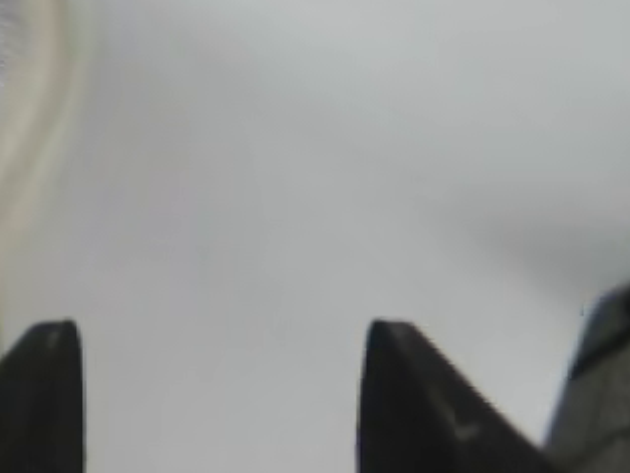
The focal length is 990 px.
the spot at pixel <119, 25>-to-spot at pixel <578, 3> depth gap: 95 mm.
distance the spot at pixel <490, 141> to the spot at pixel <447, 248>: 55 mm.
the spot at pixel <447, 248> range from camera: 379 mm.
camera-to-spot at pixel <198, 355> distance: 328 mm.
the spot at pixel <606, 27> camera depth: 457 mm.
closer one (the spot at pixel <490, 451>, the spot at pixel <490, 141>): The spot at pixel <490, 451>.
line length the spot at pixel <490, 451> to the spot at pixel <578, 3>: 398 mm.
